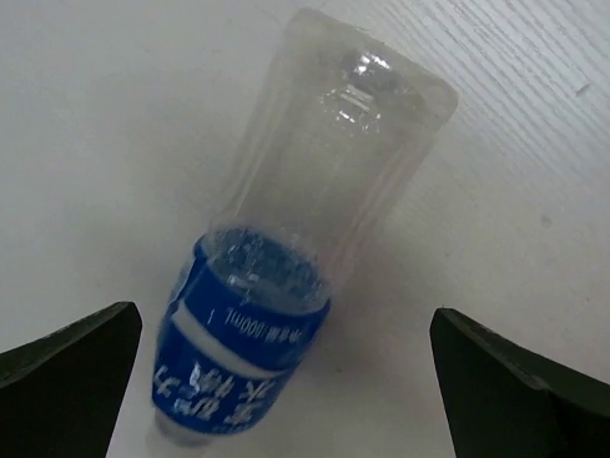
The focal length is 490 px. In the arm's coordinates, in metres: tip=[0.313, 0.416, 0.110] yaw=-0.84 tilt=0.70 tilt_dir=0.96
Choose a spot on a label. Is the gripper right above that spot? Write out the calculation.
Label: at (231, 351)
Spot straight below the gripper: (311, 283)
Gap right in the picture ≈ -0.026 m
Gap up in the picture ≈ -0.021 m
Picture right, in the arm's axes = (cos(yaw), sin(yaw)) = (cos(-0.84), sin(-0.84)) = (0.667, -0.745)
Picture up, in the arm's axes = (-sin(yaw), cos(yaw)) = (0.745, 0.667)
Move = gap right * picture right + gap up * picture up = -0.026 * (0.667, -0.745) + (-0.021) * (0.745, 0.667) = (-0.033, 0.005) m
Target = tip + move = (0.313, 0.416) + (-0.033, 0.005) = (0.280, 0.421) m
Distance to move = sqrt((-0.033)^2 + 0.005^2) = 0.033 m
Lined up (within 0.02 m)? 0.033 >= 0.02, so no
